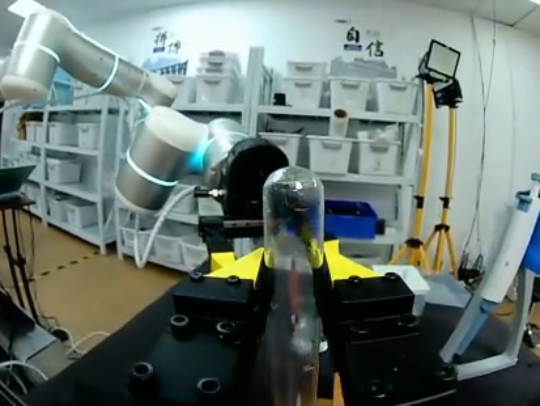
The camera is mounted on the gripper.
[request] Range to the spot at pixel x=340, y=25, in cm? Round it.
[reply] 204
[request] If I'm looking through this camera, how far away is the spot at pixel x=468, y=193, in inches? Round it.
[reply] 79
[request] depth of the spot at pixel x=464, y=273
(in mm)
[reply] 2049
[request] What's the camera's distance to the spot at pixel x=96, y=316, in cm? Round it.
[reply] 139
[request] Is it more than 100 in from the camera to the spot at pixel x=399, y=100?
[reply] No
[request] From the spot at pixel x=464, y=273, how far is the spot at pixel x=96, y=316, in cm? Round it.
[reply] 294
